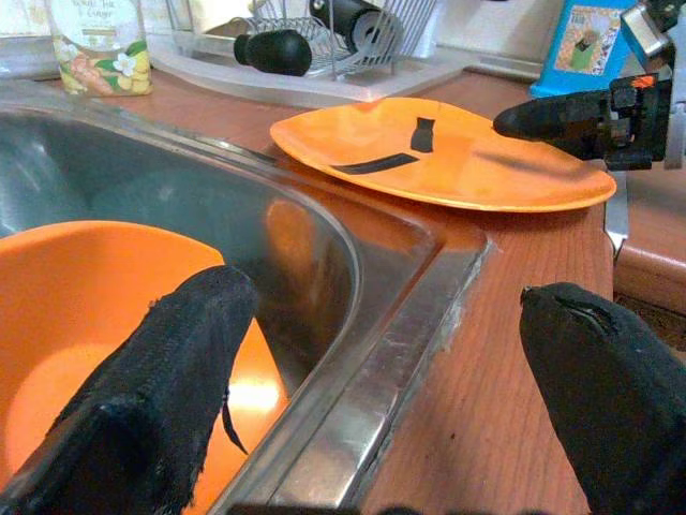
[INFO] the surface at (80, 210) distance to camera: 36.2 cm
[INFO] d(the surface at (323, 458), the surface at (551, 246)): 19.2 cm
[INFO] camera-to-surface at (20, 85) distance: 37.0 cm
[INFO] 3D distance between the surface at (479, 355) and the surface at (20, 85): 43.5 cm
